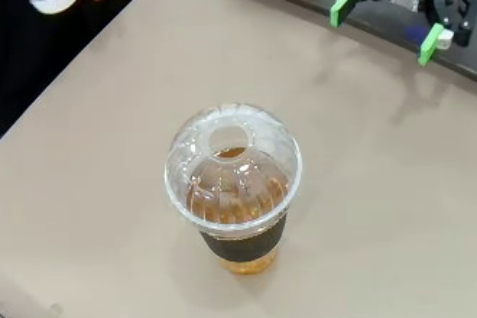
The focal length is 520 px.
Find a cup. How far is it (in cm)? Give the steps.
Pixel: (233, 171)
Endpoints: (166, 165), (289, 204)
Size in pixels = √((289 - 166)² + (204 - 165)²) = 129 px
Physical size ≈ 8.3 cm
Depth = focal length × physical size / size in pixels = 520 × 8.3 / 129 = 33.5 cm
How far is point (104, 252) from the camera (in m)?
0.480
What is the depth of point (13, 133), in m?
0.545
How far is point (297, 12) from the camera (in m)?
0.611
